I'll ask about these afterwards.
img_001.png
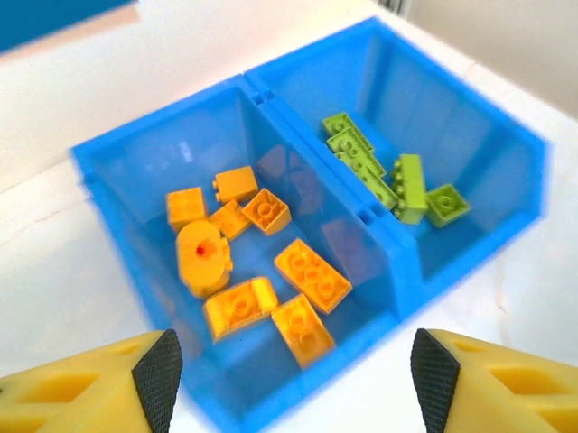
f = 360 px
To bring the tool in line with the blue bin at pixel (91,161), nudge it left.
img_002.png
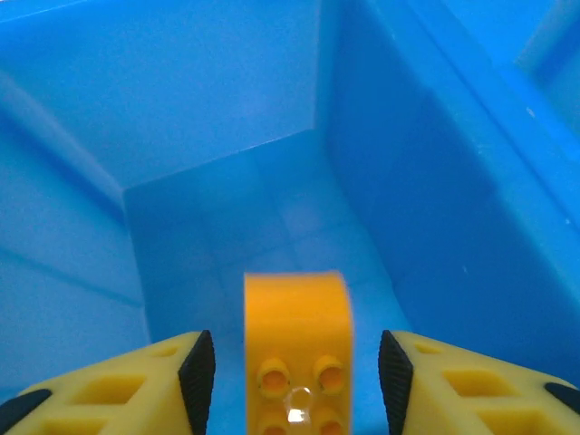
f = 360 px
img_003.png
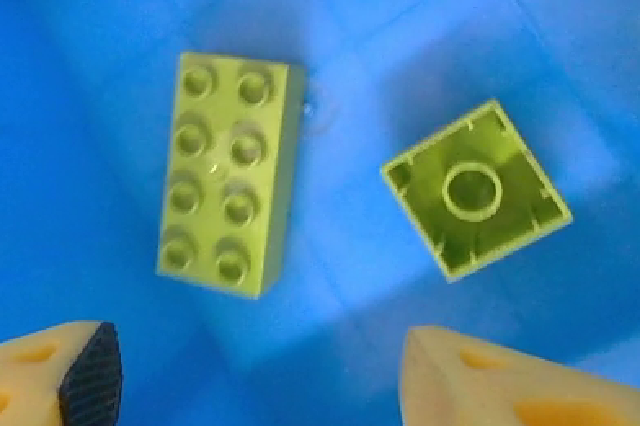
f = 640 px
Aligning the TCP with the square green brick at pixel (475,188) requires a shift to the right.
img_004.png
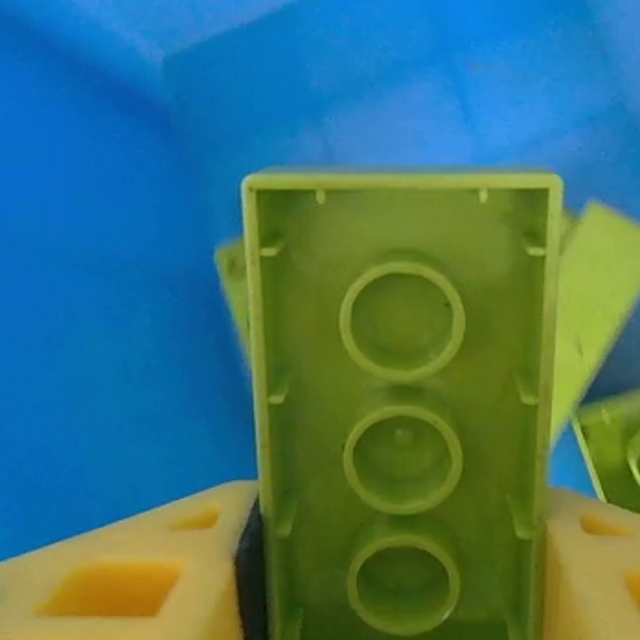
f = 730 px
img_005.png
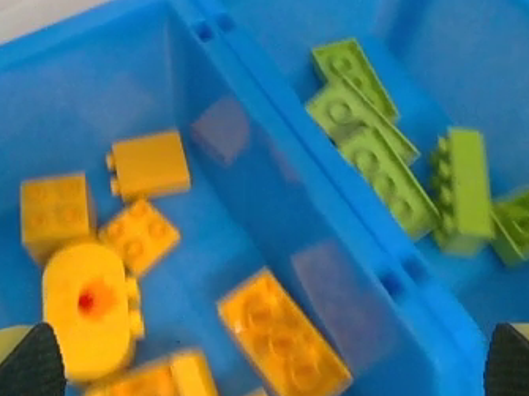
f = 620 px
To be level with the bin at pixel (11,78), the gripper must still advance 0.18 m.
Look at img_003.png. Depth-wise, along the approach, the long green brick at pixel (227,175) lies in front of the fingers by 0.09 m.
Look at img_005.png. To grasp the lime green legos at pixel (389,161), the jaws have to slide right.
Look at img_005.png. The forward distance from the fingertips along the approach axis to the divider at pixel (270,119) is 0.16 m.
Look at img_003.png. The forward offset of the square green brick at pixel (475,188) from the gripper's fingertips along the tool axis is 0.06 m.
